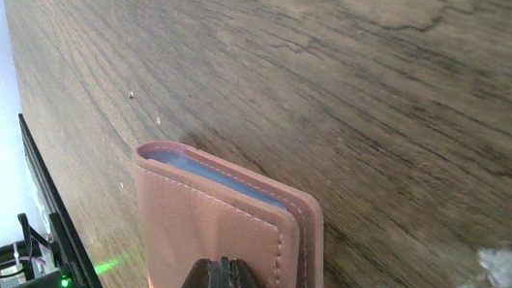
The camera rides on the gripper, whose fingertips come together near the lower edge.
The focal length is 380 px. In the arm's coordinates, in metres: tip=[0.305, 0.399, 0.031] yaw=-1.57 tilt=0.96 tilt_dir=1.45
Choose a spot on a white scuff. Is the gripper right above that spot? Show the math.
White scuff: at (504, 265)
Going straight down, the gripper lands at: (227, 277)
Offset right in the image ≈ 0.050 m
Offset up in the image ≈ 0.028 m
Image right, in the arm's axes = (cos(yaw), sin(yaw)) = (cos(-1.57), sin(-1.57)) = (0.001, -1.000)
Image up, in the arm's axes = (-sin(yaw), cos(yaw)) = (1.000, 0.001)
Move = offset right × image right + offset up × image up = 0.050 × (0.001, -1.000) + 0.028 × (1.000, 0.001) = (0.028, -0.050) m
New position = tip + move = (0.305, 0.399) + (0.028, -0.050) = (0.333, 0.349) m
Distance to move = √(0.028² + (-0.050)²) = 0.057 m
Lined up (within 0.02 m)? 0.057 ≥ 0.02, so no
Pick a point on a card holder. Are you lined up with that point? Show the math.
Card holder: at (210, 208)
Going straight down, the gripper lands at: (227, 277)
Offset right in the image ≈ -0.008 m
Offset up in the image ≈ 0.017 m
Image right, in the arm's axes = (cos(yaw), sin(yaw)) = (cos(-1.57), sin(-1.57)) = (0.001, -1.000)
Image up, in the arm's axes = (-sin(yaw), cos(yaw)) = (1.000, 0.001)
Move = offset right × image right + offset up × image up = -0.008 × (0.001, -1.000) + 0.017 × (1.000, 0.001) = (0.017, 0.008) m
New position = tip + move = (0.305, 0.399) + (0.017, 0.008) = (0.322, 0.407) m
Distance to move = √(0.017² + 0.008²) = 0.019 m
Lined up (within 0.02 m)? 0.019 < 0.02, so yes
